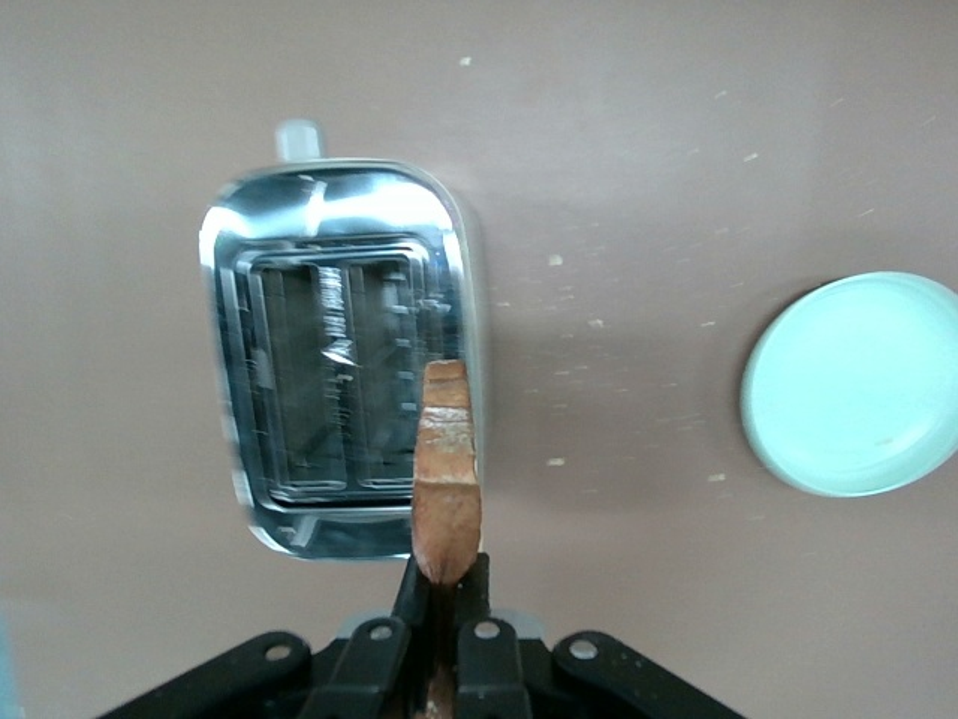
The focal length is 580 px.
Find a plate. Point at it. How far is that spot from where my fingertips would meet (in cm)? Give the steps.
Where the fingertips would meet: pixel (447, 585), depth ≈ 16.4 cm
Plate: pixel (849, 385), depth ≈ 50.6 cm
Ahead = object depth − fingertip depth = 50.6 − 16.4 = 34.2 cm
Right of the fingertips ≈ 33.2 cm
Down from the fingertips ≈ -4.5 cm
Straight-line distance = √(ahead² + right² + down²) = √(34.2² + 33.2² + (-4.5)²) = 47.9 cm
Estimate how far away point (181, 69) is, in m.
0.479
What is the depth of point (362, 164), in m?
0.319
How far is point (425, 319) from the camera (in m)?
0.333
